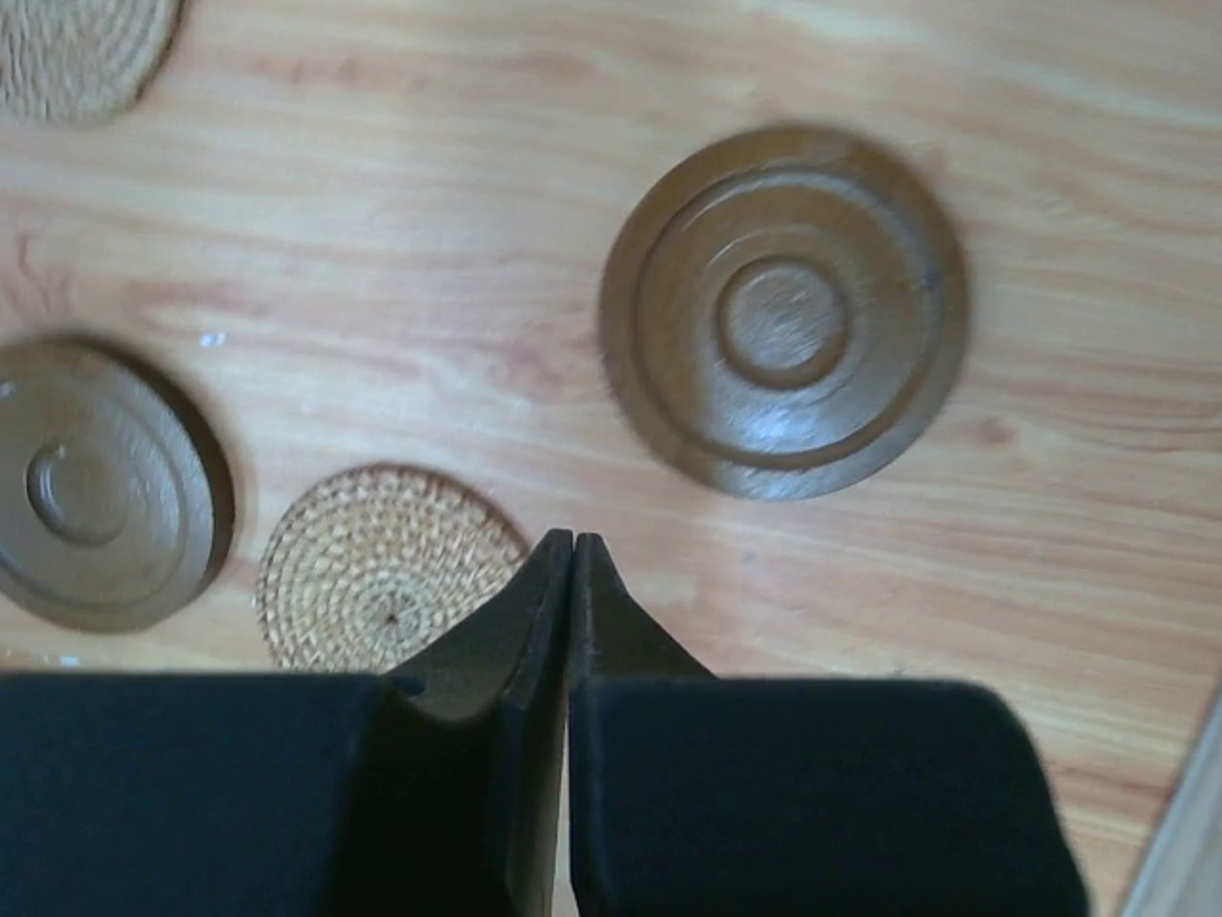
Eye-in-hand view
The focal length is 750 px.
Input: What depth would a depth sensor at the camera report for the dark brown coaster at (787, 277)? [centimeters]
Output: 22.0
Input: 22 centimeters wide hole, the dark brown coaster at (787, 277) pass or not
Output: Yes.
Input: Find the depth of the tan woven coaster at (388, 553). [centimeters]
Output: 26.6
